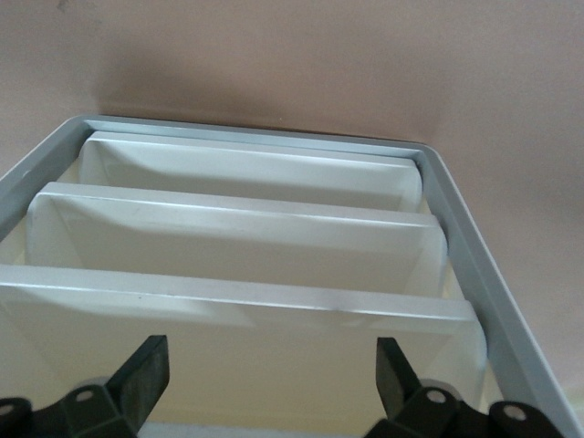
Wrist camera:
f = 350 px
Compute the depth of pixel (118, 129) in camera coordinates. Roughly is fine. Tell me briefly.
27 centimeters or so.
Along the viewing direction, how far away is pixel (262, 80)? Roughly is fine. Answer in a sentence.
It's roughly 25 centimeters from the lens.
In this picture, how far from the camera is pixel (94, 276)? Roughly is fine. Answer in a sentence.
I'd say 17 centimeters.
Estimate the camera's range to pixel (478, 78). Roughly is fine. Answer in a sentence.
The camera is 24 centimeters from pixel (478, 78).
Estimate depth: pixel (317, 216). Roughly is fine. Answer in a sentence.
I'd say 22 centimeters.
Q: distance between pixel (118, 129) and pixel (317, 216)? Roughly is fine. Tell me briefly.
About 17 centimeters.
